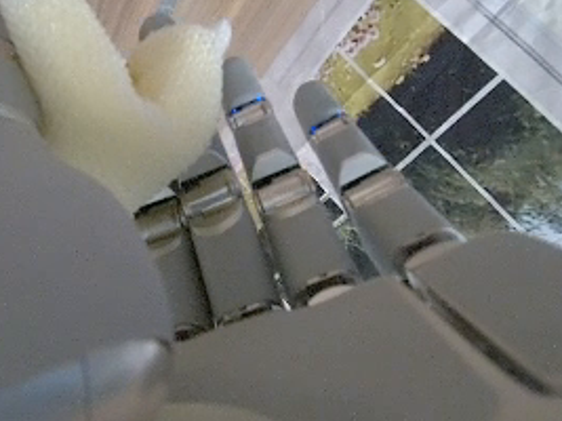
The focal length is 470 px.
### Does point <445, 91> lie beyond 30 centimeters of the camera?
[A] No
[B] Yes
B

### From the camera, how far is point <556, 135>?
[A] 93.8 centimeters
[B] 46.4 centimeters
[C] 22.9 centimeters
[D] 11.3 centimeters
B

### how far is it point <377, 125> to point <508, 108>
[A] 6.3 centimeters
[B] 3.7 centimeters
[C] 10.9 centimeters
C

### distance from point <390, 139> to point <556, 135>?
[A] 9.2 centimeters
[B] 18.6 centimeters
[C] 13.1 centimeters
C

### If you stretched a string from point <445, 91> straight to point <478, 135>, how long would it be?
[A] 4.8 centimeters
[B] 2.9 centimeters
A

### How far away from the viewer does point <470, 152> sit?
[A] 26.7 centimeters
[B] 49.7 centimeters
B

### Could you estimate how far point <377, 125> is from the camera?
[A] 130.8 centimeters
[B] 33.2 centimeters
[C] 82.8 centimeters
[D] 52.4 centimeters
D

